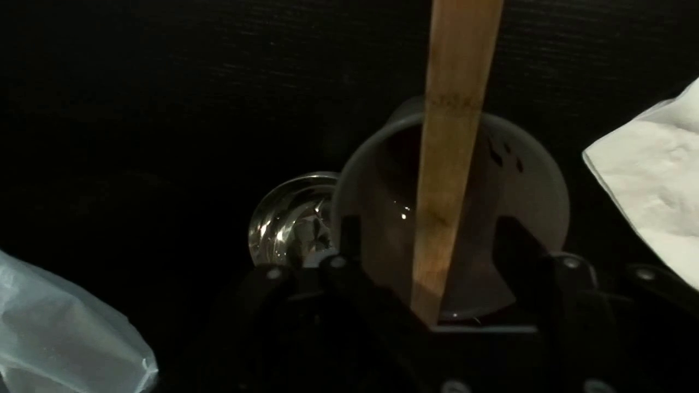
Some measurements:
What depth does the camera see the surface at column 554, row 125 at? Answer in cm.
31.4 centimeters
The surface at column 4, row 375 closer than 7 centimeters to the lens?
No
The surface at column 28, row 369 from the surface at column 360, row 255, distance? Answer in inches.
5.3 inches
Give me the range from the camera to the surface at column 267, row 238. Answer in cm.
32.1 centimeters
